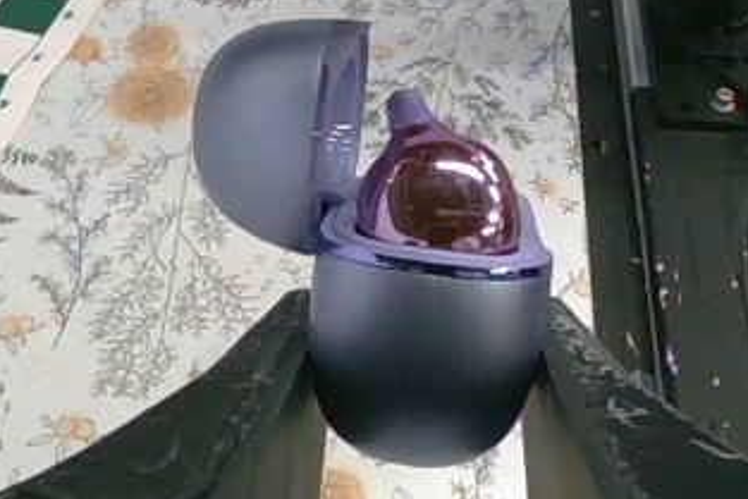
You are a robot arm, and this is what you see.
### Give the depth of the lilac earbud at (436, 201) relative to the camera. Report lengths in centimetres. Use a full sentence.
Measured from the camera, the lilac earbud at (436, 201) is 11.4 cm away.

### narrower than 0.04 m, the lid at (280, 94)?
Yes.

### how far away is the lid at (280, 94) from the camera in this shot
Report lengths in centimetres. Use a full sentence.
The z-distance from the camera to the lid at (280, 94) is 11.0 cm.

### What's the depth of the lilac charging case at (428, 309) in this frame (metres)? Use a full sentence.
The estimated depth of the lilac charging case at (428, 309) from the camera is 0.108 m.

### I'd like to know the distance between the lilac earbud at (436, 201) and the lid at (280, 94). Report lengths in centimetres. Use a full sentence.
The 3D distance between the lilac earbud at (436, 201) and the lid at (280, 94) comes to 2.1 cm.

